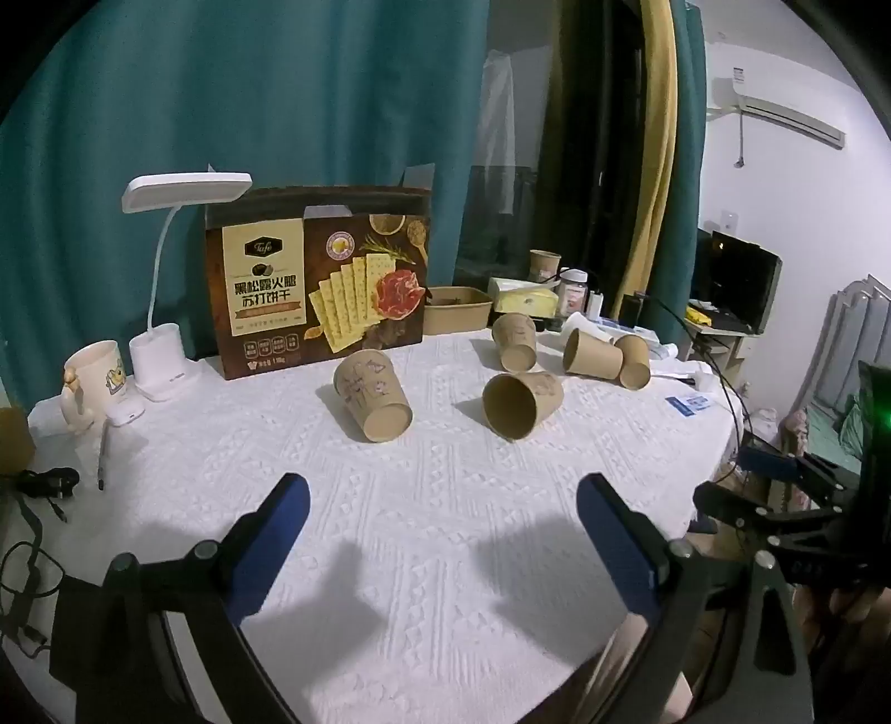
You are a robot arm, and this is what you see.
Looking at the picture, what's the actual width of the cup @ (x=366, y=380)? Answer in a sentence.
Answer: A gripper closing on the cup @ (x=366, y=380) needs an opening of about 2.3 in.
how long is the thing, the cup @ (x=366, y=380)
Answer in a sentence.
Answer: The true length of the cup @ (x=366, y=380), not its pixel size, is 4.0 in.
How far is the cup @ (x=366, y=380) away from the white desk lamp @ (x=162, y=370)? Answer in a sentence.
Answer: Going straight from the cup @ (x=366, y=380) to the white desk lamp @ (x=162, y=370) covers 12.6 in.
